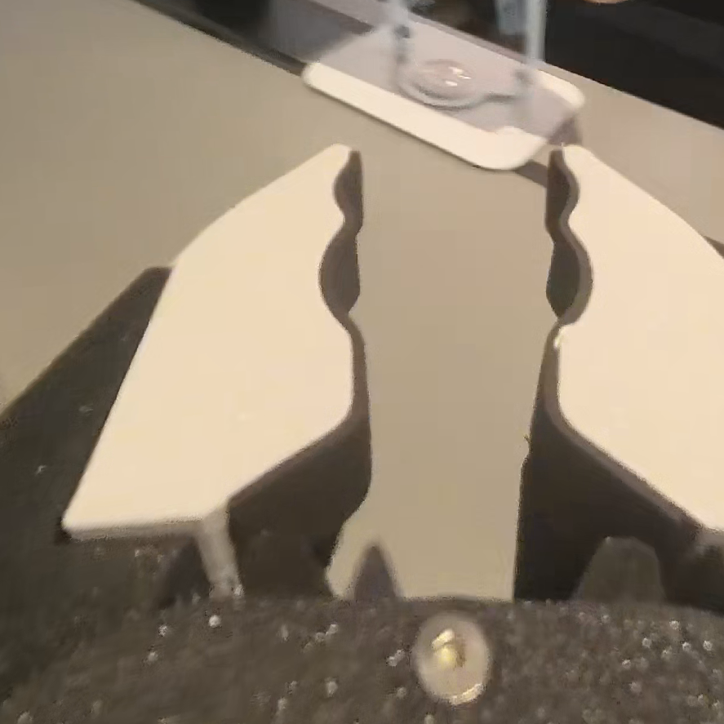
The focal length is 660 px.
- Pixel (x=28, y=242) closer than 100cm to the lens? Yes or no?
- yes
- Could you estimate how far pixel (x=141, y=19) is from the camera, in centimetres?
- approx. 63.6cm
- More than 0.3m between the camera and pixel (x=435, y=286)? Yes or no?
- yes
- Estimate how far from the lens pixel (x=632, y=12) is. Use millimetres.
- approx. 1002mm
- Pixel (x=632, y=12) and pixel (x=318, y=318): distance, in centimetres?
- approx. 120.1cm
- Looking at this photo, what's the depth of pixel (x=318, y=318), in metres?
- approx. 0.087m
